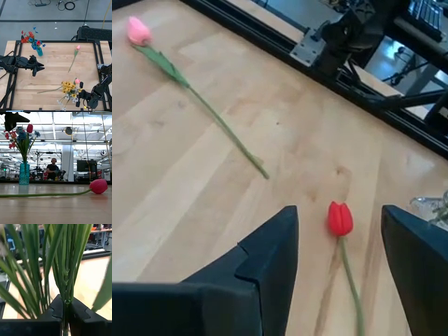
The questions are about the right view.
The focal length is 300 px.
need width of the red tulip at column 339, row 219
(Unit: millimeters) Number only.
33
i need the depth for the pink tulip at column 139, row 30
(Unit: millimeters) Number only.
473
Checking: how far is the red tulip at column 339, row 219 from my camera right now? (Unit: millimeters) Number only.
409
